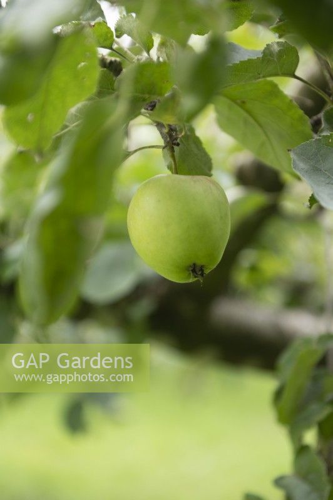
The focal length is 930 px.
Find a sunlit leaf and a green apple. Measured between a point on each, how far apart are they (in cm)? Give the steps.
Sunlit leaf: at (55, 92), depth: about 49.5 cm
Green apple: at (179, 225), depth: about 52.3 cm
Offset across the image: about 9.7 cm
Depth offset = 52.3 - 49.5 = 2.8 cm
Total distance = sqrt(offset across the image^2 + depth offset^2) = sqrt(9.7^2 + 2.8^2) = 10.1 cm
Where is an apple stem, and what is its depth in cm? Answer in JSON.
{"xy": [169, 141], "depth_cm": 55.6}
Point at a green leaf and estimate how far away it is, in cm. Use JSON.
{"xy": [70, 214], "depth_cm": 38.1}
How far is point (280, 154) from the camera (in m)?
0.622
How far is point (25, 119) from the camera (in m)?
0.515
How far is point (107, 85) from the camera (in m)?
0.539
